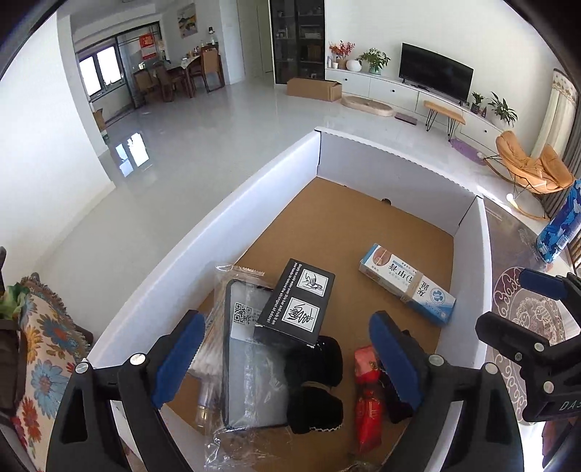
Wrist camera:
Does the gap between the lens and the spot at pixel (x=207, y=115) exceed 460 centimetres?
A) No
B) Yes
A) No

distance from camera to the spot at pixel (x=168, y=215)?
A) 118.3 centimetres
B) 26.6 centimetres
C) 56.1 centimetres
A) 118.3 centimetres

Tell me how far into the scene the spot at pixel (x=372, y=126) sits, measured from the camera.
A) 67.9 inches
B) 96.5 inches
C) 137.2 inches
A) 67.9 inches

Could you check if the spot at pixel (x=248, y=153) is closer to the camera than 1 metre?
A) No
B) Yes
A) No

